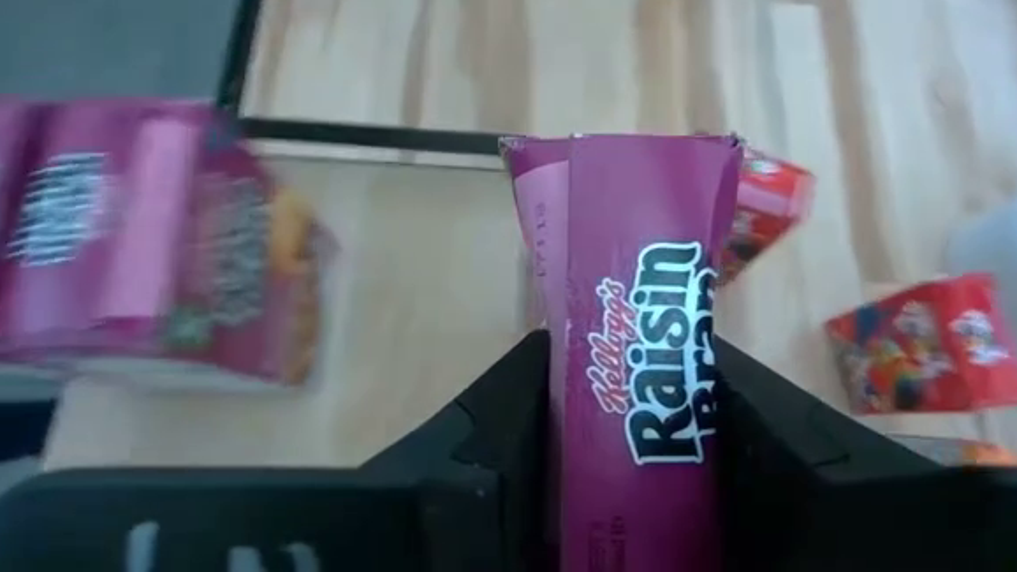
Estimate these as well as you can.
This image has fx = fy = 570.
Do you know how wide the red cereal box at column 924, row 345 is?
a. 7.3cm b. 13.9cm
a.
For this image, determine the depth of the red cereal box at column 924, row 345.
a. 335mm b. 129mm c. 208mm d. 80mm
a.
